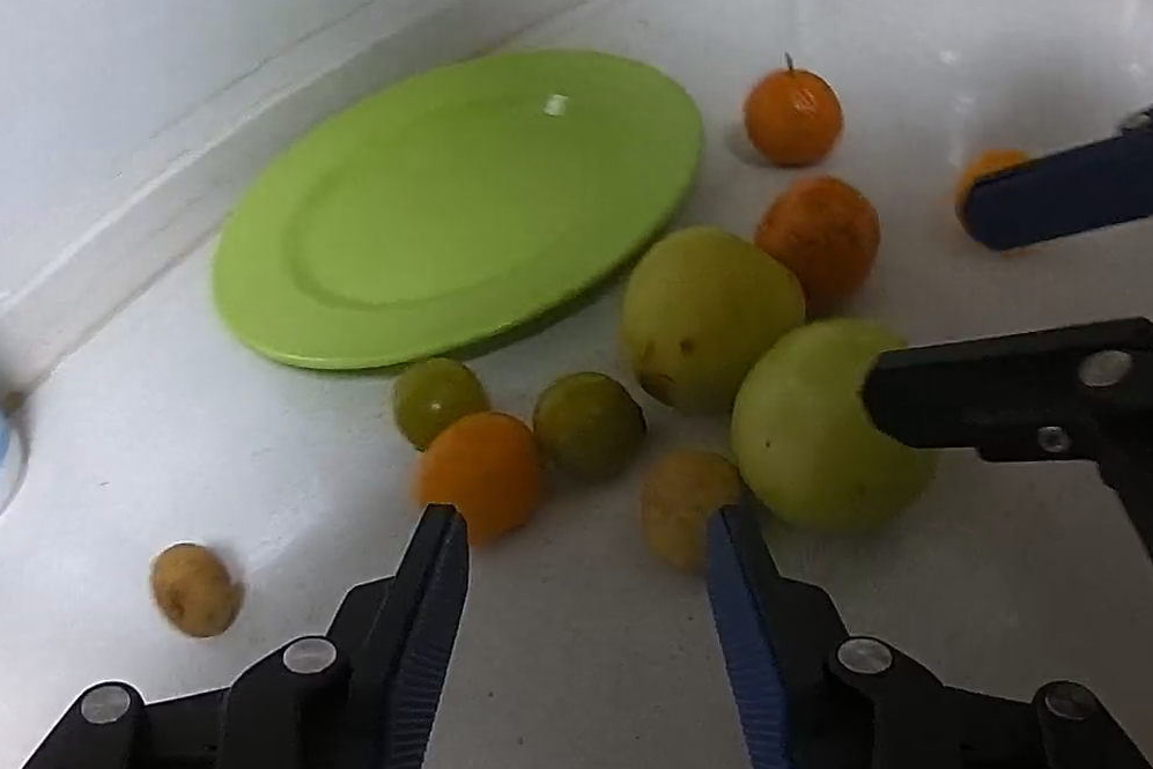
(1) Compared with the brownish fruit @ [196, 590], is the small green citrus on the right or the left in the picture?
Solution: Right
(2) Where is the brownish fruit @ [196, 590] vertically in the frame compared to the small green citrus, up or down?
Solution: Down
(3) For a robot that picked up the small orange @ [481, 474], which way would it carry it to reach the small yellowish fruit @ [684, 507], left or right in the frame?
Solution: Right
(4) Is the small green citrus narrow enough for the jaws at an opening of 1 cm? Return a boolean.
Solution: False
